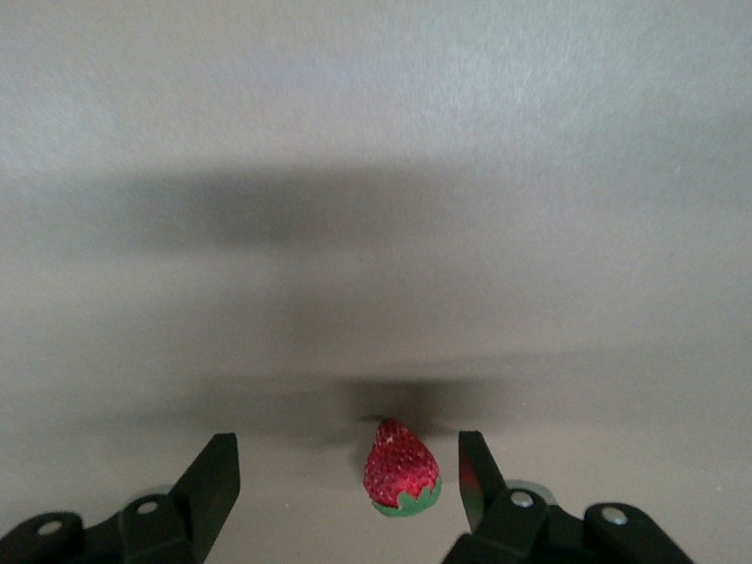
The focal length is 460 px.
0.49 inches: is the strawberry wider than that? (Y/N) Y
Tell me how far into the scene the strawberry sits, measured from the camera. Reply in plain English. The camera sees the strawberry at a depth of 6.3 inches.
